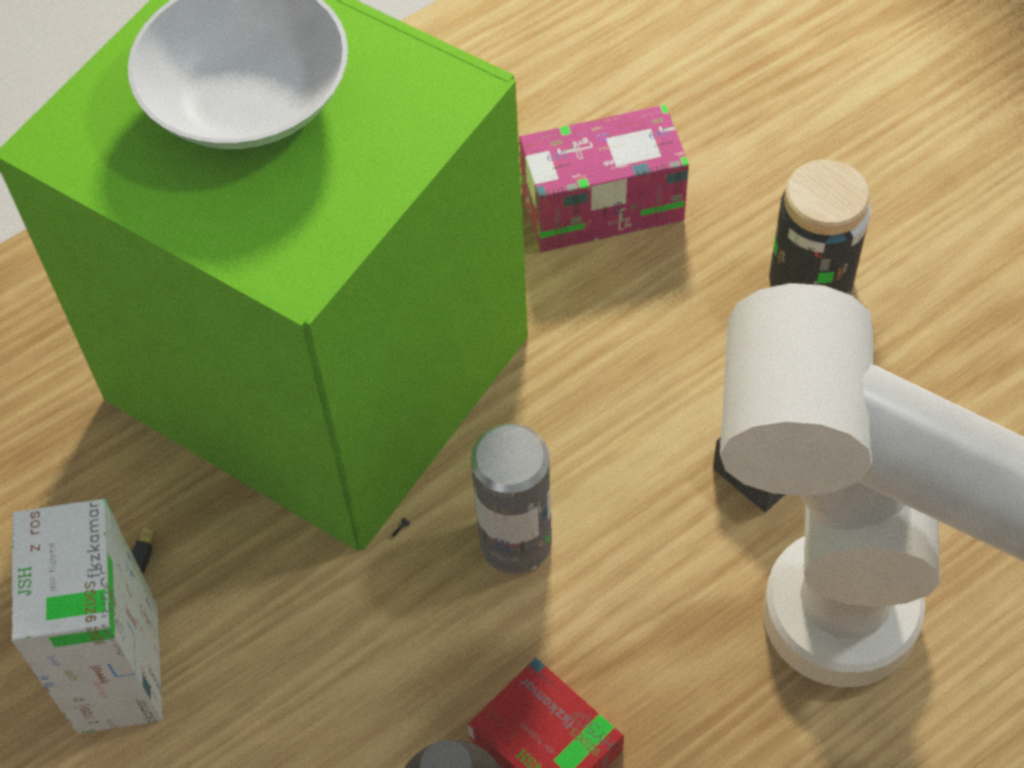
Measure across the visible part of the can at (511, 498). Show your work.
Physical size ≈ 5.1 cm
Endpoints: (475, 500), (550, 497)
Size in the image = sqrt((550 - 475)^2 + (500 - 497)^2) = 75 px
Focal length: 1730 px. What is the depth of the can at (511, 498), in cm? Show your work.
Depth = focal length * physical size / size in the image = 1730 * 5.1 / 75 = 117.6 cm
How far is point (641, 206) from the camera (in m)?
1.396
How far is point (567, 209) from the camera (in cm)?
137.5
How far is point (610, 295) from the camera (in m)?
1.391
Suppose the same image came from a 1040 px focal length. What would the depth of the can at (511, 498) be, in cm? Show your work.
Depth = focal length * physical size / size in the image = 1040 * 5.1 / 75 = 70.7 cm
